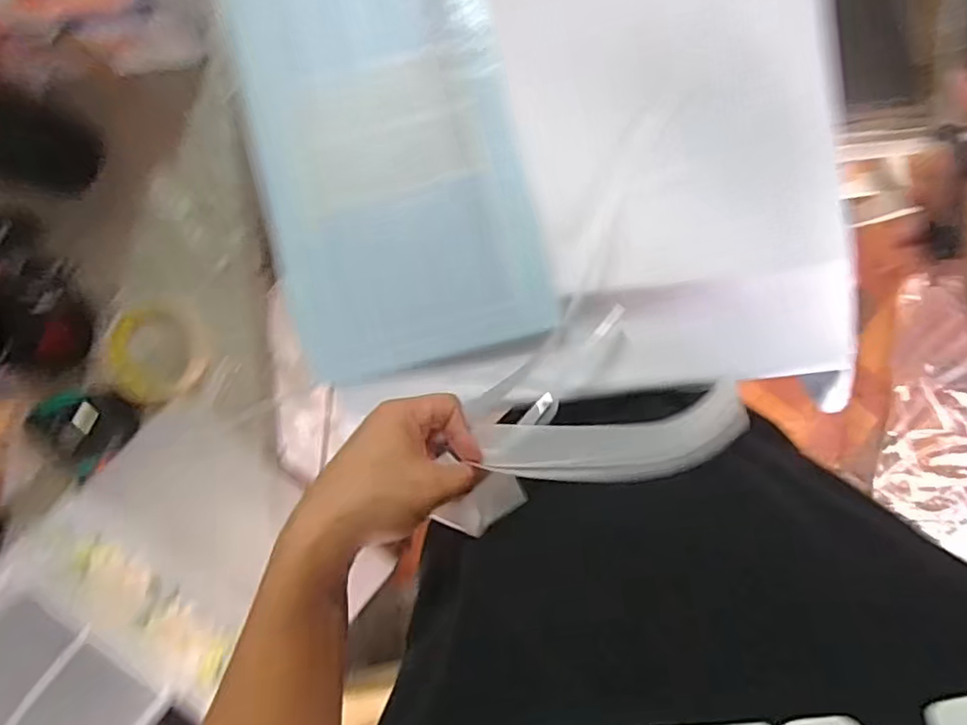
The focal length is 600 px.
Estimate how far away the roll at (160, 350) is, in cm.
59.2
